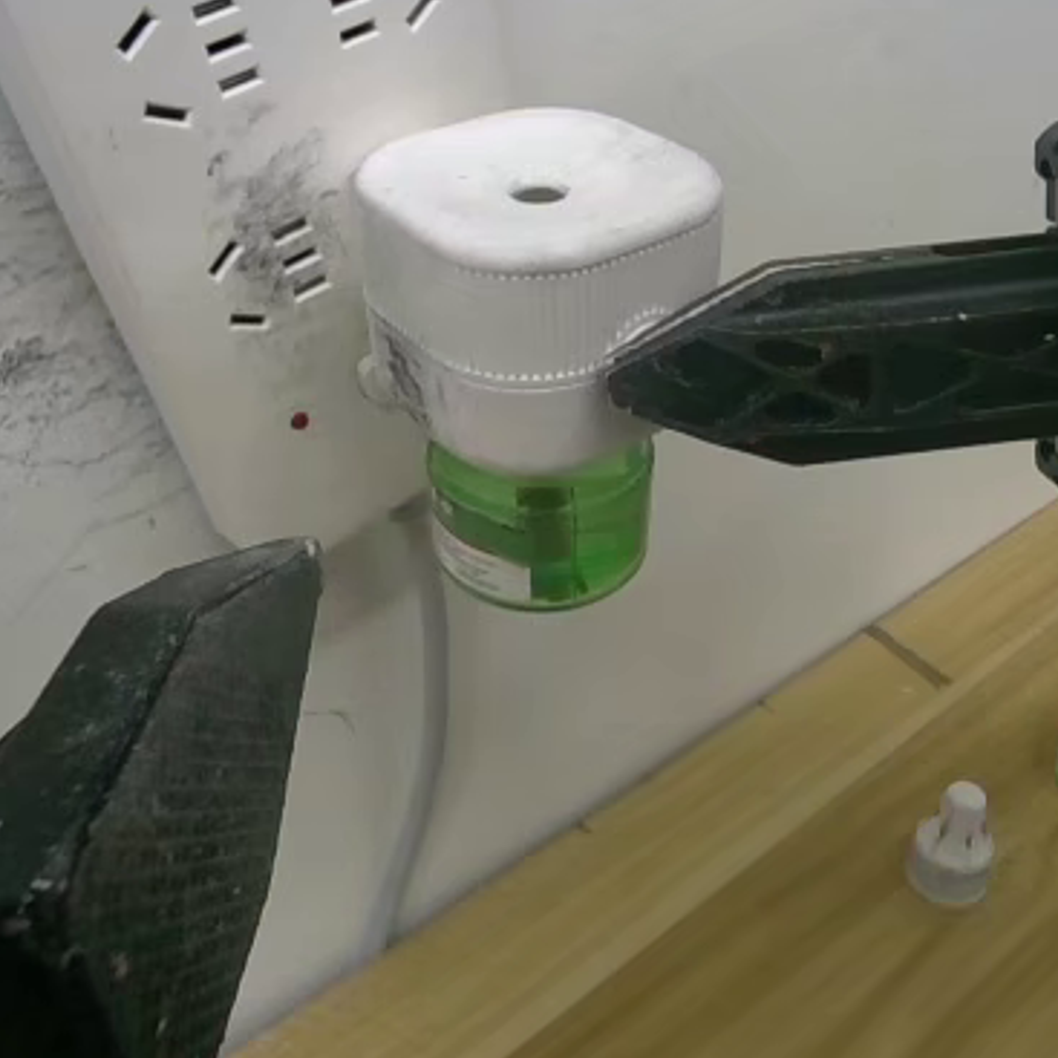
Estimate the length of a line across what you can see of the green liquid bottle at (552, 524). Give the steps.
Actual size ~ 3.5 cm
Edge pixels: (441, 527), (648, 522)
Apparent size = sqrt((648 - 441)**2 + (527 - 522)**2) = 207 px
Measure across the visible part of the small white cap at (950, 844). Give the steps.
Actual size ~ 2.5 cm
Edge pixels: (912, 844), (993, 844)
Apparent size = 993 - 912 = 81 px
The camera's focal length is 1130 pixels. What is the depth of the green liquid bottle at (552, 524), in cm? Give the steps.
Depth = focal length * actual size / apparent size = 1130 * 3.5 / 207 = 19.1 cm
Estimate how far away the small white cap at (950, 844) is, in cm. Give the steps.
Depth = focal length * actual size / apparent size = 1130 * 2.5 / 81 = 34.9 cm
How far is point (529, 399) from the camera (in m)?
0.163
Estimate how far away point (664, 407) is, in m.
0.158
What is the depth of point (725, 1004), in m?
0.336
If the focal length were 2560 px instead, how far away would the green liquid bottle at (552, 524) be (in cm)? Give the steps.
Depth = focal length * actual size / apparent size = 2560 * 3.5 / 207 = 43.3 cm
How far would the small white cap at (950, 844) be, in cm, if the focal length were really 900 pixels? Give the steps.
Depth = focal length * actual size / apparent size = 900 * 2.5 / 81 = 27.8 cm
